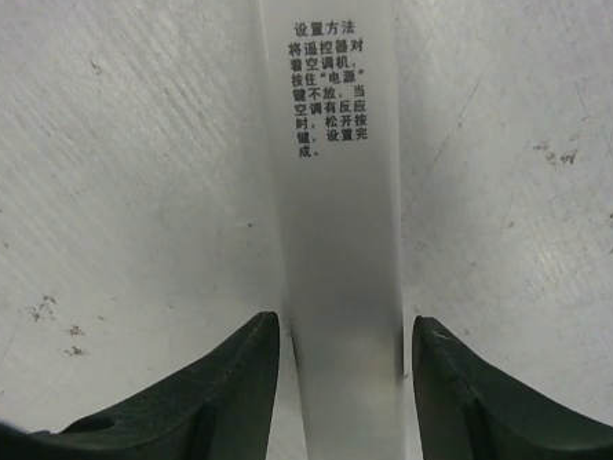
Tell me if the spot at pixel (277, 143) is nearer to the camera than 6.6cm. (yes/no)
No.

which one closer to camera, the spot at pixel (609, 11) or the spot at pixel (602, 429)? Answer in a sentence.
That would be the spot at pixel (602, 429).

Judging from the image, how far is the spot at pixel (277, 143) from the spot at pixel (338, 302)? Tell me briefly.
~4.1cm

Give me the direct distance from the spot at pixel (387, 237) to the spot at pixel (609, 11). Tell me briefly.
Just about 7.7cm.

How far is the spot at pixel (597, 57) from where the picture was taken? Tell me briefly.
Roughly 13.0cm.

